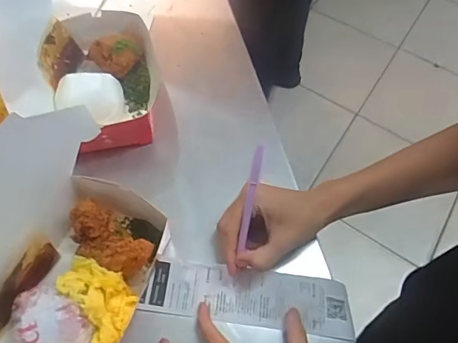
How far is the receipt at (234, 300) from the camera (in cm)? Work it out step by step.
Opposite edges: (149, 282), (350, 312)
Real span: about 21.2 cm
Apparent span = sqrt((350 - 149)^2 + (312 - 282)^2) = 203 px
Focal length: about 430 px
Depth = focal length * real span / apparent span = 430 * 21.2 / 203 = 44.9 cm
